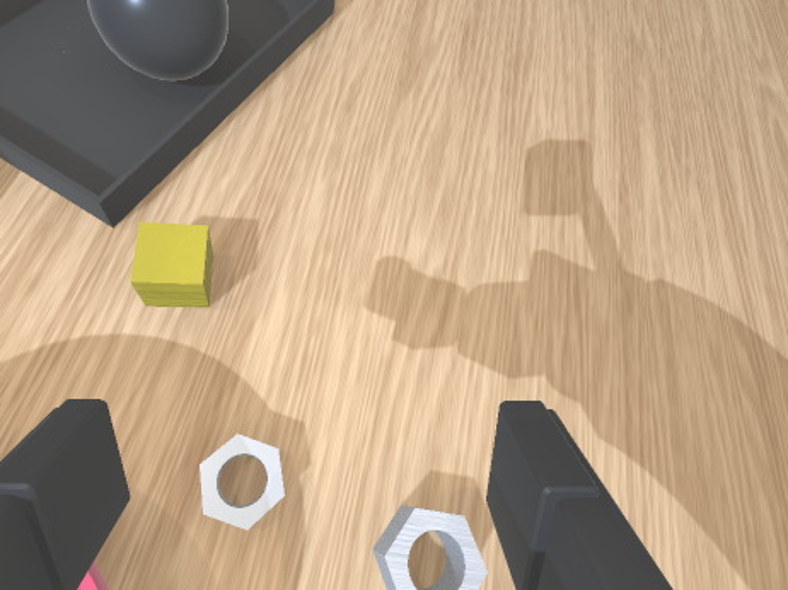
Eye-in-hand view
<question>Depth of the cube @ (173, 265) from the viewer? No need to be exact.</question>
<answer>Around 20 cm</answer>
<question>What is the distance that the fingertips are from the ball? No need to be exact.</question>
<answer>Around 23 cm</answer>
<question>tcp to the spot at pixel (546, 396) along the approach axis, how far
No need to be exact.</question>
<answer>Around 14 cm</answer>
